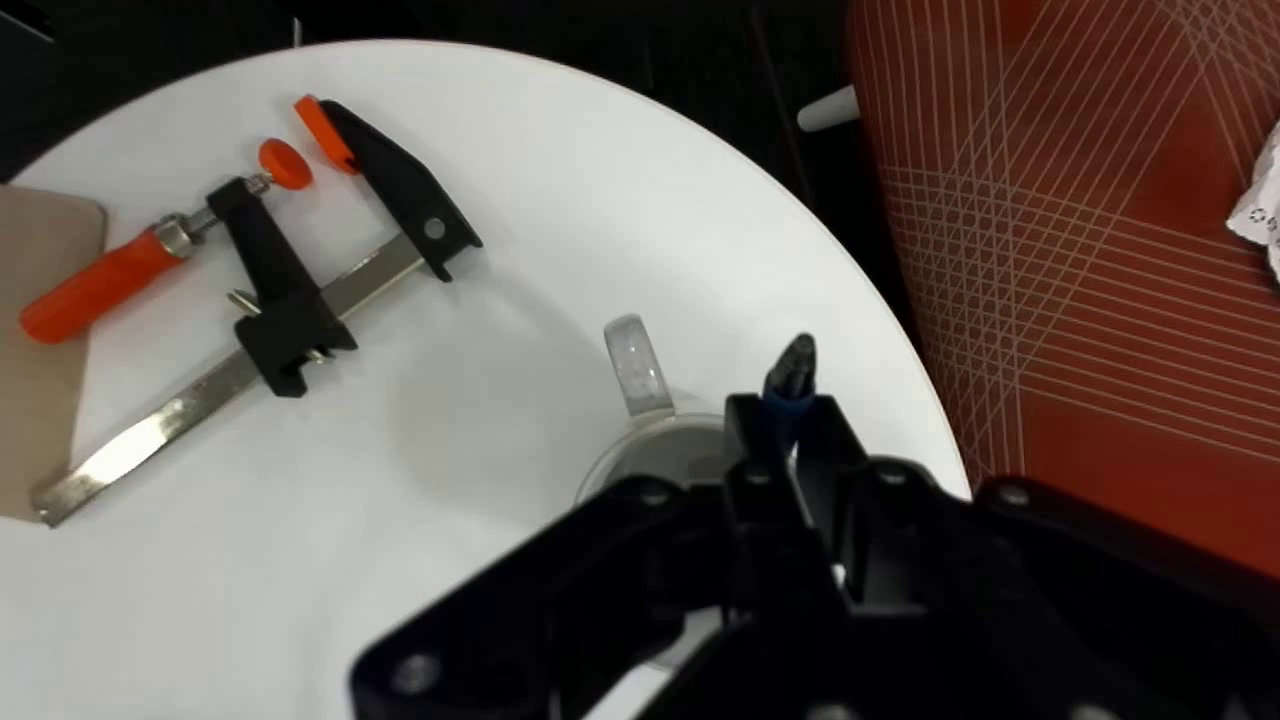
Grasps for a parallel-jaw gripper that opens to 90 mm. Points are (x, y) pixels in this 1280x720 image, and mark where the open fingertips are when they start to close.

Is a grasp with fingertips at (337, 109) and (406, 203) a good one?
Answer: No

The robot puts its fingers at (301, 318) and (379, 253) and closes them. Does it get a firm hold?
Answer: No

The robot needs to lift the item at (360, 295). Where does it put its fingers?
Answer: [[222, 297], [303, 235]]

